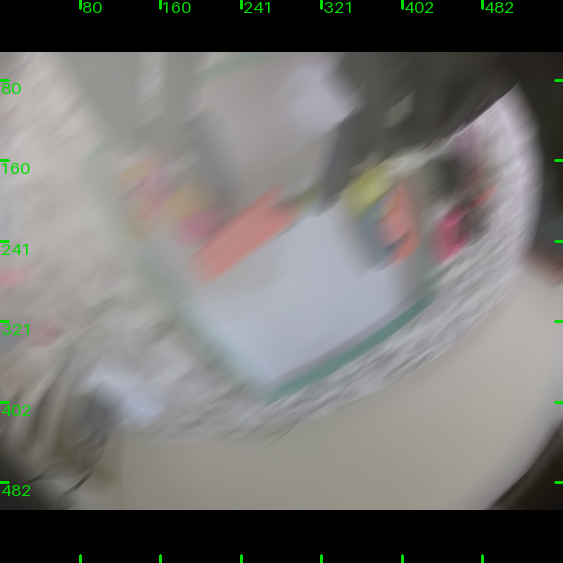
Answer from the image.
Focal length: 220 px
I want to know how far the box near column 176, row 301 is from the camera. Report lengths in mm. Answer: The camera is 145 mm from the box near column 176, row 301.
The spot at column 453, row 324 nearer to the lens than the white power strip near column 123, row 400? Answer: No
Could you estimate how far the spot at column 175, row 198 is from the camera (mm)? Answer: That's 107 mm.
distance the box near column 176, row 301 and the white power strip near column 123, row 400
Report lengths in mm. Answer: They're about 195 mm apart.
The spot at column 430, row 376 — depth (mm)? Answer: That's 355 mm.
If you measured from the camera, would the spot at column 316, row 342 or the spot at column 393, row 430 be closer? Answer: The spot at column 316, row 342 is nearer.
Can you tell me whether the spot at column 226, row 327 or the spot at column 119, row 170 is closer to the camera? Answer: the spot at column 119, row 170
